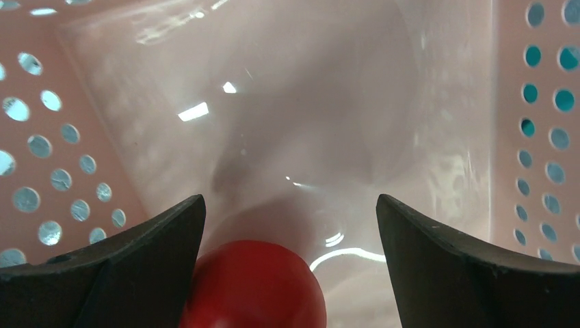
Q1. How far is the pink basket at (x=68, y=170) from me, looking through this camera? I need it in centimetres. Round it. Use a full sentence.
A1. Seen from the camera, the pink basket at (x=68, y=170) lies at a depth of 12 cm.

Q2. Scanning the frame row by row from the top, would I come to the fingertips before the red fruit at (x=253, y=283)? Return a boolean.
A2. True.

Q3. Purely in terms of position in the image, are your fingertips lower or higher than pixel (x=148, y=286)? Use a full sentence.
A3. The fingertips are higher in the image.

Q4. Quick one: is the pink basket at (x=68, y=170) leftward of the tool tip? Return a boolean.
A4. True

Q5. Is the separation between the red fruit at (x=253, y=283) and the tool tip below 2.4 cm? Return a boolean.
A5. False

